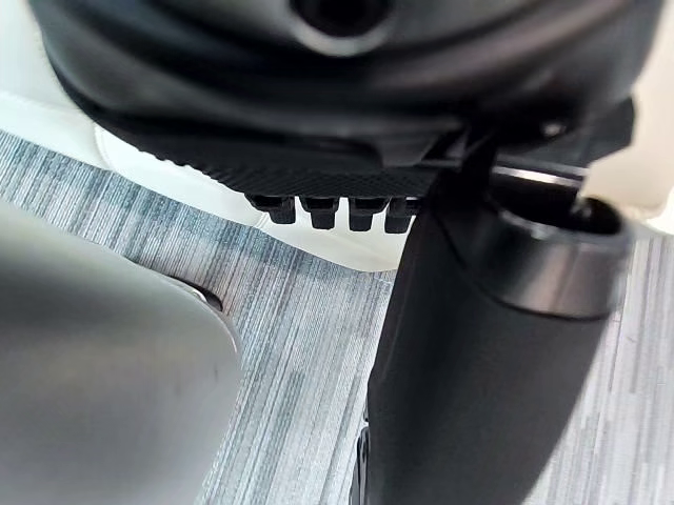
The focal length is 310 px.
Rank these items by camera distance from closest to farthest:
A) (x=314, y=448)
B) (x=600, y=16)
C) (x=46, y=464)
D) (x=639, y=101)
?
(x=600, y=16) → (x=46, y=464) → (x=639, y=101) → (x=314, y=448)

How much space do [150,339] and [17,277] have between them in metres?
0.039

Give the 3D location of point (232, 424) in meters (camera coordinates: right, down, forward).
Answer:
(-0.217, 0.285, 0.580)

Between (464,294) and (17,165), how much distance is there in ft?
2.500

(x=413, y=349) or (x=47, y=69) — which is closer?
(x=413, y=349)

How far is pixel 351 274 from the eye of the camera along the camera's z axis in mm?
661

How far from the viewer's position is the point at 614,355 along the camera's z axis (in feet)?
2.921

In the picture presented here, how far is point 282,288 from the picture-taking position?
2.024 ft

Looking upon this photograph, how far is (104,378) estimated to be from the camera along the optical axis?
87 mm

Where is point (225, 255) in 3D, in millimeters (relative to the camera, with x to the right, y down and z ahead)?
(-232, -27, 587)

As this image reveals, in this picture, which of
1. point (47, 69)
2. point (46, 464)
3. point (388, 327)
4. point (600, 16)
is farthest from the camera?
point (47, 69)

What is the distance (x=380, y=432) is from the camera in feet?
0.200

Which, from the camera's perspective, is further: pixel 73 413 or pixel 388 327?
pixel 73 413

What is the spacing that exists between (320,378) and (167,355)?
1.819 ft

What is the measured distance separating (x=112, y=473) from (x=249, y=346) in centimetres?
48.0

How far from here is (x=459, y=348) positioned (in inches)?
1.79

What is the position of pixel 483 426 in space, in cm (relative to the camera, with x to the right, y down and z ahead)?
(2.0, 2.4, 4.8)

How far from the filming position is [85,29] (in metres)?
0.042

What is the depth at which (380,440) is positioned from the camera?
0.200ft

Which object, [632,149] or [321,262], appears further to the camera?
[321,262]

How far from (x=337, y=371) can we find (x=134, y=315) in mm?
578

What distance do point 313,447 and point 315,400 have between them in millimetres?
92

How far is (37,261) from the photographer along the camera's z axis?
0.301 feet
